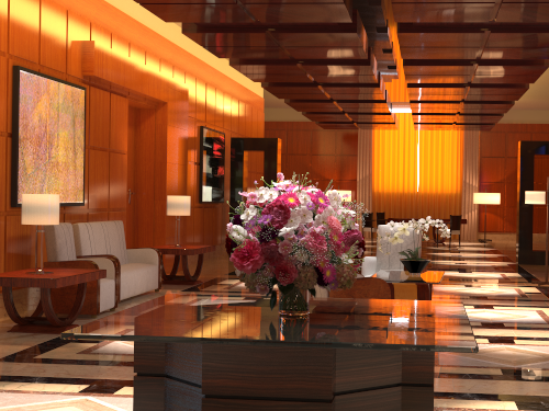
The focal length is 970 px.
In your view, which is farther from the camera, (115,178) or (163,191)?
(163,191)

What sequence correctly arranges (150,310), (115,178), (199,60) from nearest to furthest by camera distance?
(150,310)
(115,178)
(199,60)

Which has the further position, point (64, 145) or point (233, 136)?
point (233, 136)

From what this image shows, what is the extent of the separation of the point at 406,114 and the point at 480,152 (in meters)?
2.65

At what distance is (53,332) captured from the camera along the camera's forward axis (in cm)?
896

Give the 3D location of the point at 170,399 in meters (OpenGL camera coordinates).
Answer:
(-0.45, -0.84, -4.26)

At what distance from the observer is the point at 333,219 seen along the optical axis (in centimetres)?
428

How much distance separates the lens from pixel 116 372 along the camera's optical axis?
7072 millimetres

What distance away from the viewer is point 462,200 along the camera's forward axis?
3070cm

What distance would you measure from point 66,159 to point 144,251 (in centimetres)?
188

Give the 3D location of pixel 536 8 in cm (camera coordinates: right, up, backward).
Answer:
(270, 204, -992)

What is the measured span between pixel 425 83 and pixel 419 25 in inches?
228

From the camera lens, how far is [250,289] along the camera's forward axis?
172 inches

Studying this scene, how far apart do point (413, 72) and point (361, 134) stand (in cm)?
1591

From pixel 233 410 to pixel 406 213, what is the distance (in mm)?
27613

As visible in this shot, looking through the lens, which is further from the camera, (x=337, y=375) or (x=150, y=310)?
(x=150, y=310)

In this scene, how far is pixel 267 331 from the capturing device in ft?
12.8

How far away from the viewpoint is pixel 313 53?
1345cm

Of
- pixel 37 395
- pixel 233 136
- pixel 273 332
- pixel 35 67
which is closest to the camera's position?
pixel 273 332

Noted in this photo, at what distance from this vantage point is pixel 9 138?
10.1 meters

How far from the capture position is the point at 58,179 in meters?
11.2

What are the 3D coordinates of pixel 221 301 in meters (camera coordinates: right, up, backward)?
(-0.27, -0.49, -4.97)

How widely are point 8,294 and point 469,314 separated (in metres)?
5.01
